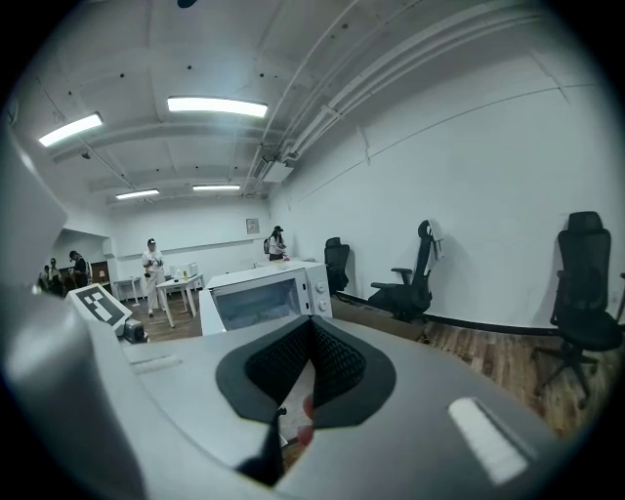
Looking at this photo, what's the depth of the spot at (x=382, y=271)? I need it in metres. Tell me briefly. Answer: It's about 1.93 m away.
Distance of the spot at (x=404, y=192) from the lens? I need it in metres. Tell me briefly. Answer: Estimated at 1.52 m.
Measure the straight-line distance from the spot at (x=404, y=192) to the spot at (x=341, y=118). I need it in metres. Tell me briefly. Answer: About 1.34 m.
From the camera, how far is the spot at (x=181, y=186)? I need it in metres. Tell me briefly. Answer: I'd say 3.49 m.
Distance between the spot at (x=338, y=257) and the spot at (x=309, y=244) please
I need it in metres. Tell me briefly. Answer: 1.27 m or so.
does the spot at (x=341, y=118) sit closer to the lens than the spot at (x=309, y=244) does Answer: yes
What distance separates the spot at (x=229, y=139) from the spot at (x=382, y=271)? I need it in metres. Tell me briefly. Answer: Approximately 3.52 m.
Could you estimate how far the spot at (x=338, y=257) is from the camera? I need it in metres. Tell me briefly. Answer: Looks like 2.31 m.
